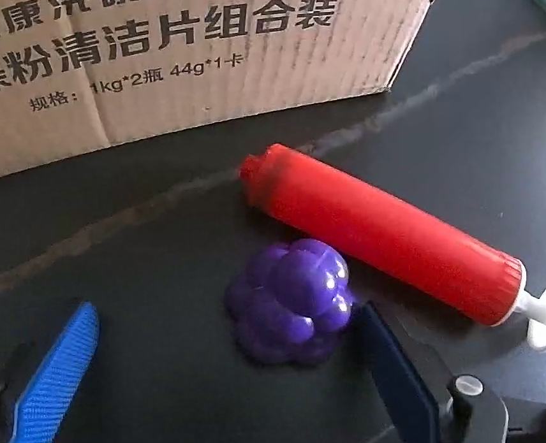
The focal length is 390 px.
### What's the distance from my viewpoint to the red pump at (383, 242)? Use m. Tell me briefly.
It's 0.12 m away.

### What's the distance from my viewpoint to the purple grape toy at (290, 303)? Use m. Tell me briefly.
It's 0.10 m away.

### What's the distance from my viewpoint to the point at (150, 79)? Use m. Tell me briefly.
It's 0.12 m away.

